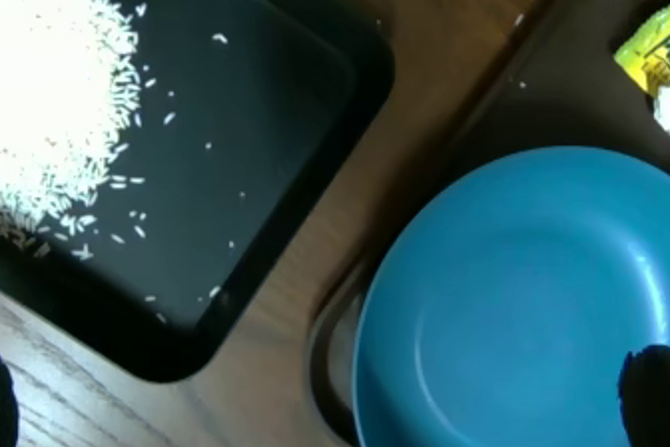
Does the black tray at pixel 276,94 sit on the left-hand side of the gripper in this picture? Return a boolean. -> true
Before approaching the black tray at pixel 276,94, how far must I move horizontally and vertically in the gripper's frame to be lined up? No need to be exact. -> left 2 centimeters, down 4 centimeters
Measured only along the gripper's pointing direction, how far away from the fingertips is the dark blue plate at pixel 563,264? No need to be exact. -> 21 centimeters
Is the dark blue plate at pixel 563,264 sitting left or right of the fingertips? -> right
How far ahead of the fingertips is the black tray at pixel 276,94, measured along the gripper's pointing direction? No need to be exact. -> 23 centimeters
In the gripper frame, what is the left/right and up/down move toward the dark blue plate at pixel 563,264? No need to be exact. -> right 13 centimeters, down 13 centimeters
